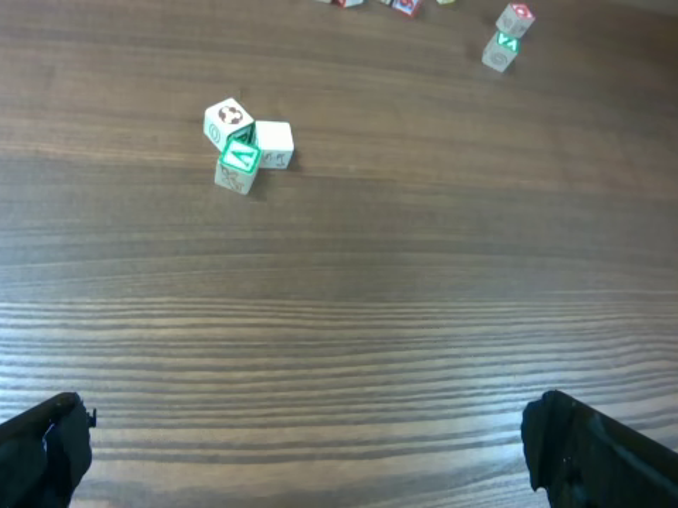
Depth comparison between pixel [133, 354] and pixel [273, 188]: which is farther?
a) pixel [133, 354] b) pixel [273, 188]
b) pixel [273, 188]
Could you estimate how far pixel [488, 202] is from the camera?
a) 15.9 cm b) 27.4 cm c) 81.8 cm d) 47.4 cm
d) 47.4 cm
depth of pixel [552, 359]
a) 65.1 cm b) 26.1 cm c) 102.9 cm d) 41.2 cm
d) 41.2 cm
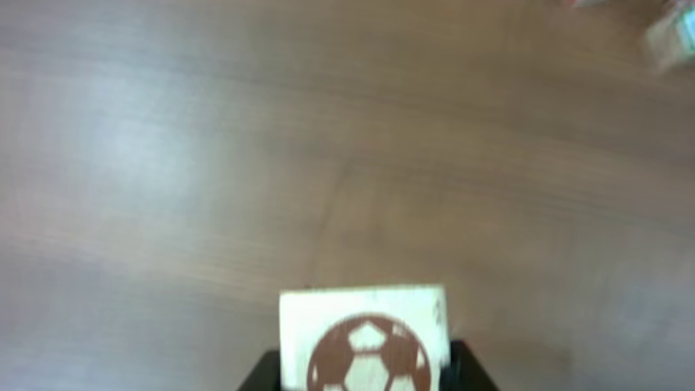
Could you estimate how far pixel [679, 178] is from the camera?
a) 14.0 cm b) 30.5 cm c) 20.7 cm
b) 30.5 cm
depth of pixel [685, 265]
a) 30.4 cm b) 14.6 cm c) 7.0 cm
a) 30.4 cm
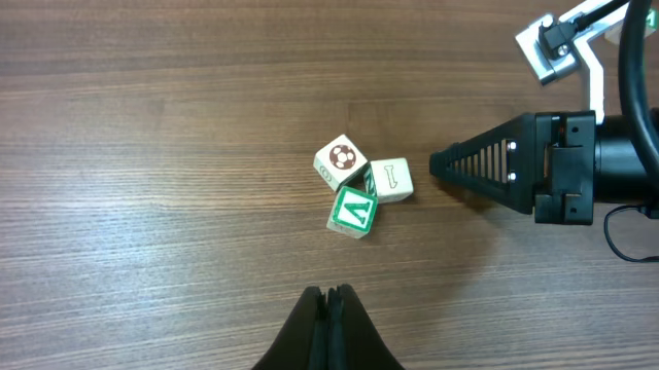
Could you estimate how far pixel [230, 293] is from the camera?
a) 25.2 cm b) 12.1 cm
a) 25.2 cm
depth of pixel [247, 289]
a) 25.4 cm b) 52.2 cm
a) 25.4 cm
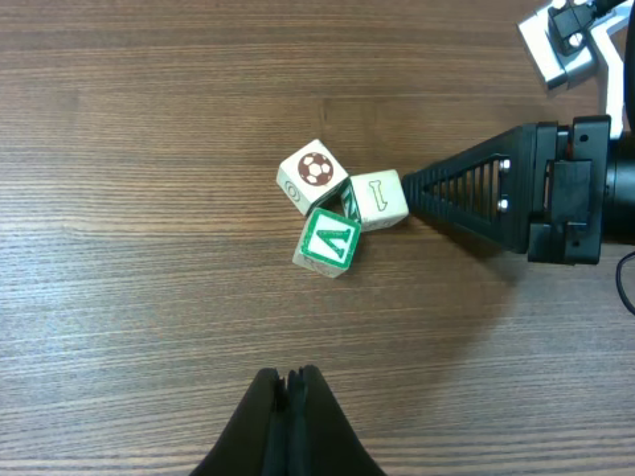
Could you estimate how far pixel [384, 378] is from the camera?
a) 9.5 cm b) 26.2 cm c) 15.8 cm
b) 26.2 cm
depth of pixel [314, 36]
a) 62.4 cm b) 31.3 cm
b) 31.3 cm
